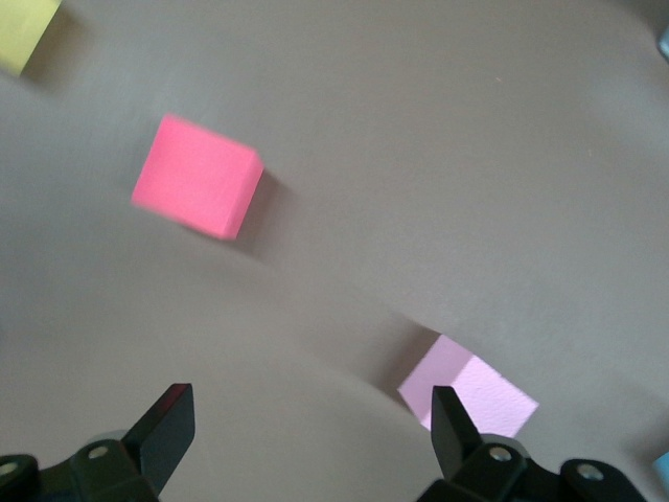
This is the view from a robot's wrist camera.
Measured in the wrist cam image, the red block at (200, 188)'s vertical distance from the end effector's aim line is 10 centimetres up.
Laterally, the red block at (200, 188) lies away from the gripper tips by 8 centimetres left.
To bring the tool in line with the pink block at (470, 392), nudge it right.
